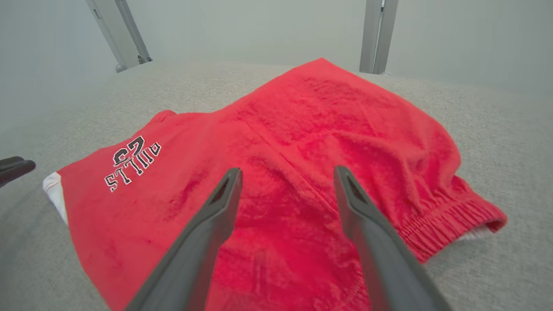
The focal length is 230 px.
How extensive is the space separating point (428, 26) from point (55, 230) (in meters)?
0.757

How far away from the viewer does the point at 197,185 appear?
0.183 meters

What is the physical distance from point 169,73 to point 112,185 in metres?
0.305

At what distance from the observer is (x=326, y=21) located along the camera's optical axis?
0.626 meters

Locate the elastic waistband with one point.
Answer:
(450, 216)

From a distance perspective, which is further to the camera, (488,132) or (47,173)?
(47,173)

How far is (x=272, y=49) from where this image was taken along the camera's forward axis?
0.750 metres

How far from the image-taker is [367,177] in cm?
15.5

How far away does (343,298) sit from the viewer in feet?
0.417

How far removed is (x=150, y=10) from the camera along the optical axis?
87.7 centimetres

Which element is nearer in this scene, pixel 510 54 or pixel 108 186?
pixel 108 186

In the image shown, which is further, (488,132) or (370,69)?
(370,69)

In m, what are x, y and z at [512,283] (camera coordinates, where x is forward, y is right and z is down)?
(0.124, 0.137, 0.074)

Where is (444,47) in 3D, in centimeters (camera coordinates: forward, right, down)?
(54.5, 40.8, -26.4)

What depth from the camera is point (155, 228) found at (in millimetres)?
175

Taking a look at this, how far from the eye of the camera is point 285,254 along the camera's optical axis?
145 mm

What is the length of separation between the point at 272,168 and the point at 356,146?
2.42 inches

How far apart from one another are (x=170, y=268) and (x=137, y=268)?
12.8 centimetres
